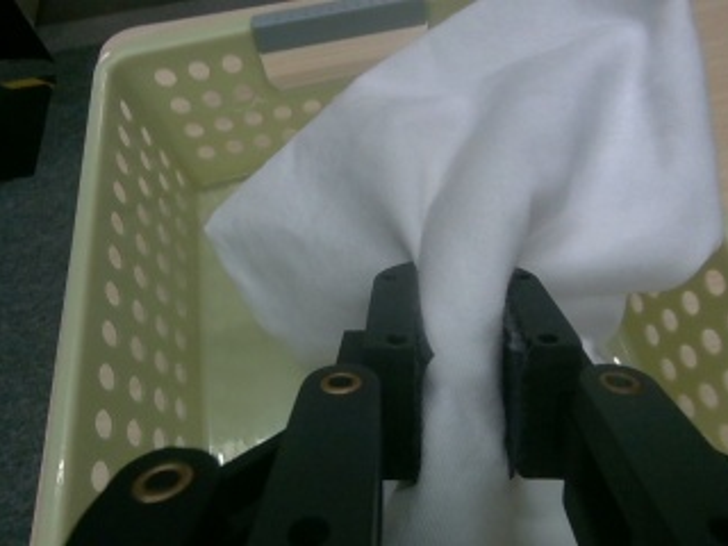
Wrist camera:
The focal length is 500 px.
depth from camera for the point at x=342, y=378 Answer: Depth: 74 millimetres.
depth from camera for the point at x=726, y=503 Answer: Depth: 47 millimetres.
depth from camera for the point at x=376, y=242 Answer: Depth: 124 millimetres.
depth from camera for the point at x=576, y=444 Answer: Depth: 71 millimetres.
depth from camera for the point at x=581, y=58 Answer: Depth: 118 millimetres.
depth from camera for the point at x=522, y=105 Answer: Depth: 111 millimetres.
